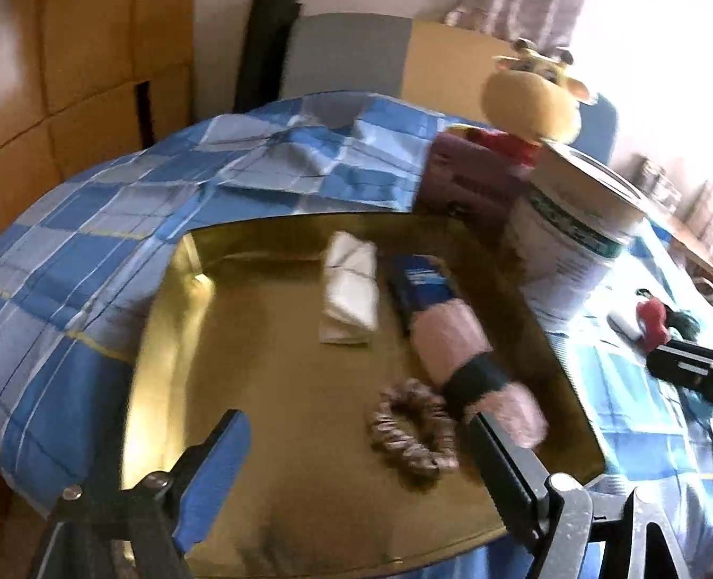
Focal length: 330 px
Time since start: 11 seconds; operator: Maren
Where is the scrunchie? The scrunchie is in the gold tray, next to the pink fuzzy roll.
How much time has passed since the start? 11 seconds
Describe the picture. Two gripper fingers reach toward a gold tray holding a few soft items, set on a blue checked cloth with a plush animal and a white tub behind it.
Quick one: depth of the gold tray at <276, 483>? ~0.169 m.
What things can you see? A gold tray, a folded white cloth, a scrunchie, a pink fuzzy roll, a plush animal, a white tub and a blue checked cloth are in view.
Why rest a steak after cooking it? Resting lets the juices settle so that less runs out when the steak is cut.
